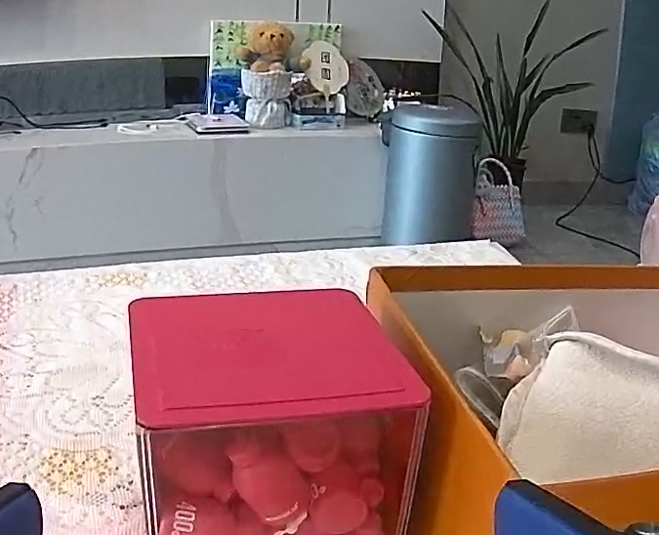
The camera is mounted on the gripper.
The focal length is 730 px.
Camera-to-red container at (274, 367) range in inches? 11.4 in
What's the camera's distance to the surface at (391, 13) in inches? 82.6 in
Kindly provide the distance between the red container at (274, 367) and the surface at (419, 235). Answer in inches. 63.1 in
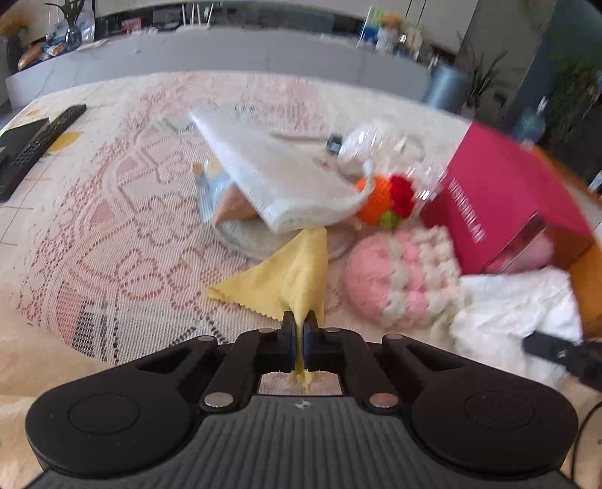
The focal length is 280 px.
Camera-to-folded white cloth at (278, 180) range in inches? 6.6 in
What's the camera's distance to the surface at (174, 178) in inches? 9.5 in
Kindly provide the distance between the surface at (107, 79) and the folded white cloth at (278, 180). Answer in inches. 74.3 in
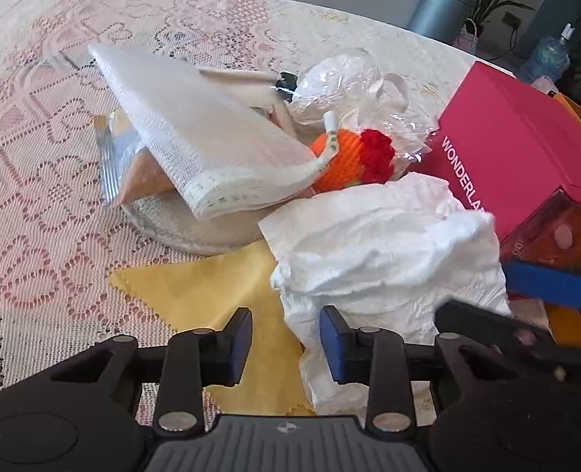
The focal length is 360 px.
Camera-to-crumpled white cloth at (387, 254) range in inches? 5.9 in
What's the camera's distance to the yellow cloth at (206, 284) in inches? 7.2 in
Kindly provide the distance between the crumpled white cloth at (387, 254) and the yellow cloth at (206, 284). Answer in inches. 3.6 in
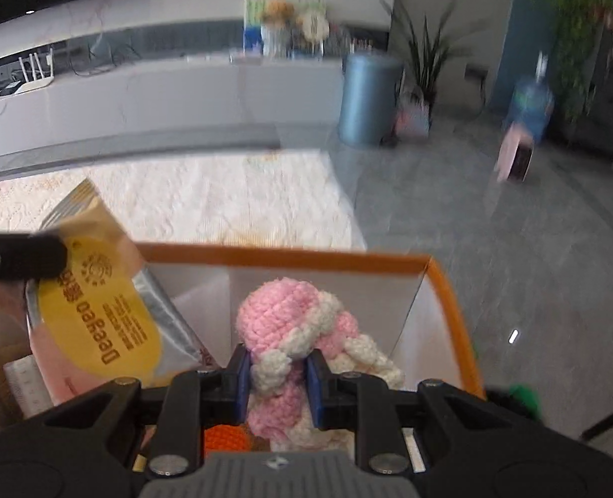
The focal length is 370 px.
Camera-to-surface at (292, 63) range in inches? 58.3 in
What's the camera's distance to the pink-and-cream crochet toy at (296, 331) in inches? 4.9 in
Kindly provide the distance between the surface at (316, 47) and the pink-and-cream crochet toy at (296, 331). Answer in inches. 67.6 in
